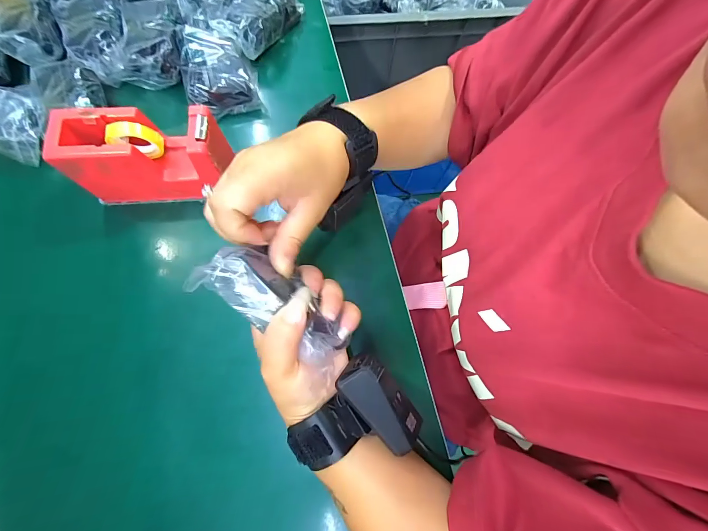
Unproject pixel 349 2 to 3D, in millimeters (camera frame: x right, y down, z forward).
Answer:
(-10, -550, 661)

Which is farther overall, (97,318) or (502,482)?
(97,318)

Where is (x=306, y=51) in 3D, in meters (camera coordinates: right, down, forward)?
(-0.058, -0.259, 0.382)

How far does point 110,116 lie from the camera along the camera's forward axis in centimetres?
26.1

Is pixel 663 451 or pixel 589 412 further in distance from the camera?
pixel 589 412

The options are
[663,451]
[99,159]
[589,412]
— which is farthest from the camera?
[99,159]

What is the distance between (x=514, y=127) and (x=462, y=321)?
14.0 centimetres

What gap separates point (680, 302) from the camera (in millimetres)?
126

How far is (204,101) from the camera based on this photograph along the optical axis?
1.095 feet

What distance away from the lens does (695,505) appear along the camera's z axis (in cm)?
11.5

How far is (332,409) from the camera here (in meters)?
0.22

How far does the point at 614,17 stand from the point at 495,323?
180 mm

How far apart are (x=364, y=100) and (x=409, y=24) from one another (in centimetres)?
39.4

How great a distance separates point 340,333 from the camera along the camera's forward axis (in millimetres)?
221

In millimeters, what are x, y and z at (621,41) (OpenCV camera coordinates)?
(136, -114, 161)

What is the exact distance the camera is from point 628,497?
0.13 metres

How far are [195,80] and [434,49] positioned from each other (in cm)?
47.1

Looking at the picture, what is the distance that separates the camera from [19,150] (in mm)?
311

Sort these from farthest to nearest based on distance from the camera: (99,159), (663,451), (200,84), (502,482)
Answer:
(200,84)
(99,159)
(502,482)
(663,451)

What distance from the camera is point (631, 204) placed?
14.5 cm

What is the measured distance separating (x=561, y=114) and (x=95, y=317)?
0.52 m

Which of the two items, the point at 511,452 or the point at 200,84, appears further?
the point at 200,84

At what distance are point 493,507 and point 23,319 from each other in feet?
1.66
